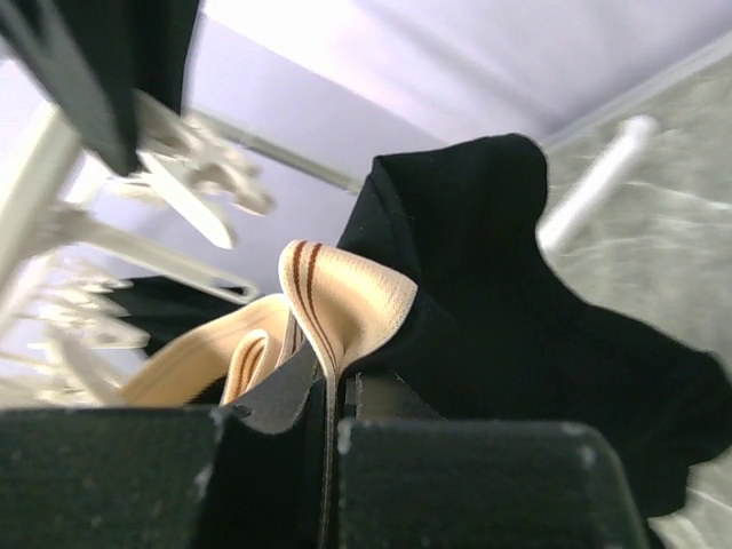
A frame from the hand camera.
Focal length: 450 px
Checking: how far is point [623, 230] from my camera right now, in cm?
Depth: 45.2 cm.
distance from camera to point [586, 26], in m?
Roughly 0.485 m.
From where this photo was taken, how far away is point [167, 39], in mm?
Roughly 121 mm from the viewpoint.
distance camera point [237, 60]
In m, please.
Its depth is about 0.582 m.
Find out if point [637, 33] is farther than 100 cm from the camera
No.
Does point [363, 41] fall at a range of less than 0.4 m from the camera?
No.
